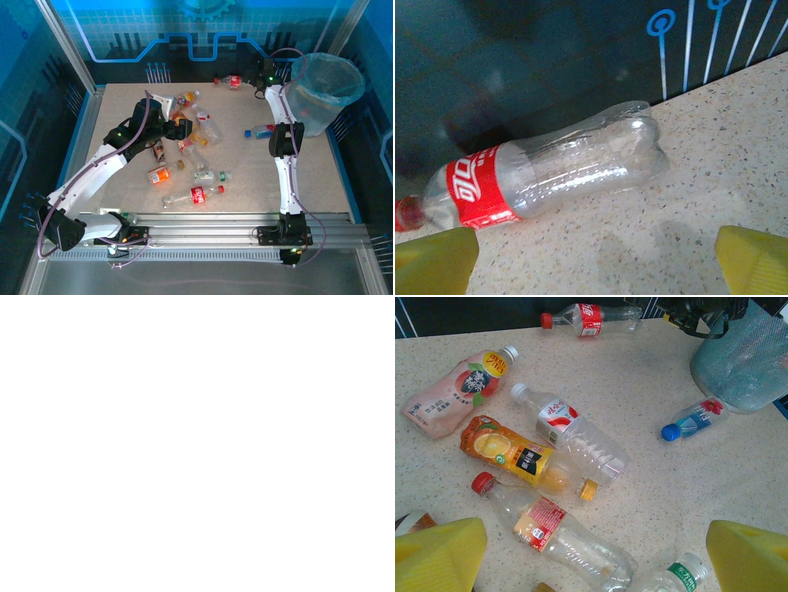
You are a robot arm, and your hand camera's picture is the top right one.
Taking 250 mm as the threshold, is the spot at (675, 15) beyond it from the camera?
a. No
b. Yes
a
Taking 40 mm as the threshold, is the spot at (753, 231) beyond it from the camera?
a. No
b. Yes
b
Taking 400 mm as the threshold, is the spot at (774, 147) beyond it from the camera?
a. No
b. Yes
a
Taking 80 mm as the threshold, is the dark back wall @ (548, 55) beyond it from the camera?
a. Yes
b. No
a
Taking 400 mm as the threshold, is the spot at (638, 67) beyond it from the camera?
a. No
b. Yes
a
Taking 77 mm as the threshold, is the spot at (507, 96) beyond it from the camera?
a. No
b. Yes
b
